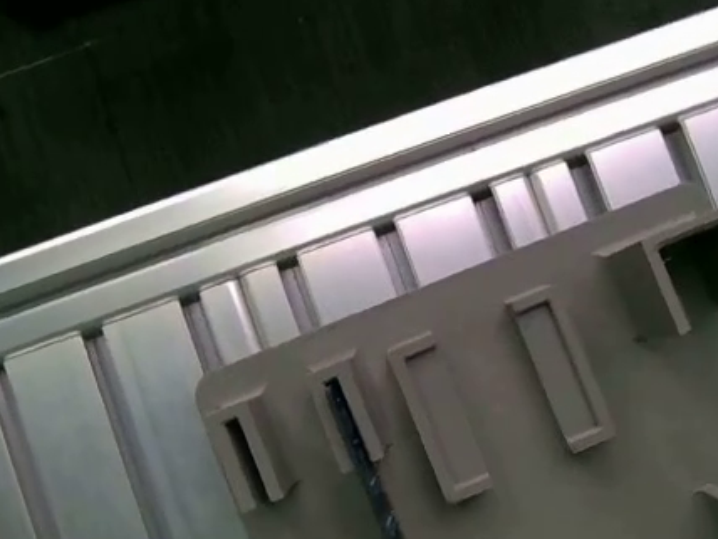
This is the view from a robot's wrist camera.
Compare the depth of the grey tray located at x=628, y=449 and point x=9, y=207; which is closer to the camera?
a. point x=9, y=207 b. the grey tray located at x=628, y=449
b
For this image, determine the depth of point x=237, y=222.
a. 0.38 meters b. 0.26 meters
b
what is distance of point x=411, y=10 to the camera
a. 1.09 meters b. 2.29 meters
a
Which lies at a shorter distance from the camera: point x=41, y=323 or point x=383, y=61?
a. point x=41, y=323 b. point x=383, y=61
a
